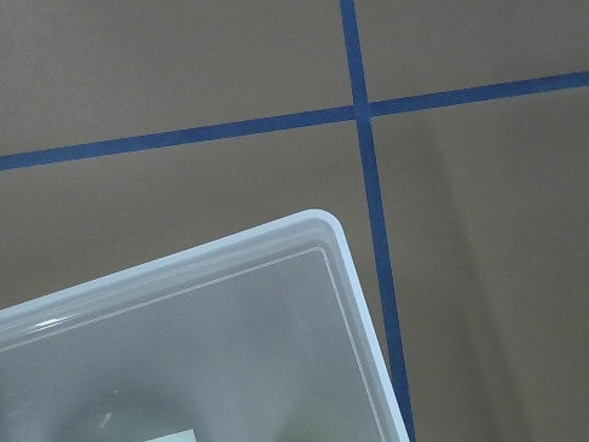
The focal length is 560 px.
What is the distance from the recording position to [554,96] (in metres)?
0.37

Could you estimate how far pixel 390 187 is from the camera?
37.8 centimetres

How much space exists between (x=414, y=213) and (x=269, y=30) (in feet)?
0.53

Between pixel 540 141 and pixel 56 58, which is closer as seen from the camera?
pixel 540 141

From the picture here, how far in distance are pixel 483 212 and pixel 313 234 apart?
115mm

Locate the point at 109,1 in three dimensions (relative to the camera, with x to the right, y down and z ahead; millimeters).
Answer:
(-128, -152, 403)

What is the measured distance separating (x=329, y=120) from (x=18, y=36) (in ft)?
0.74

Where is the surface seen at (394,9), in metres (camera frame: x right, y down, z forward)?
(0.069, -0.145, 0.385)

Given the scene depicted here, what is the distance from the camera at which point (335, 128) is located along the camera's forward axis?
0.38m

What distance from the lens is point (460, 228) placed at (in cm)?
37.2

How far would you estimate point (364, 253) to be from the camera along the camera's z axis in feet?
1.24

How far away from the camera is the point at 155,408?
1.258ft

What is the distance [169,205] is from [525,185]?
0.791 feet

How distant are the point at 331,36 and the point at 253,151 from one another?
0.10m

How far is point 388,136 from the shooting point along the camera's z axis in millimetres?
381

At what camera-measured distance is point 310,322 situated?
37.7 cm

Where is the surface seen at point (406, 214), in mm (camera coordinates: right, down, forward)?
(76, -4, 376)

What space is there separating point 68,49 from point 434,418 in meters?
0.35

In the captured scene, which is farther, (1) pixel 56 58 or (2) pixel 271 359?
(1) pixel 56 58

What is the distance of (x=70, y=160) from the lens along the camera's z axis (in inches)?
15.71
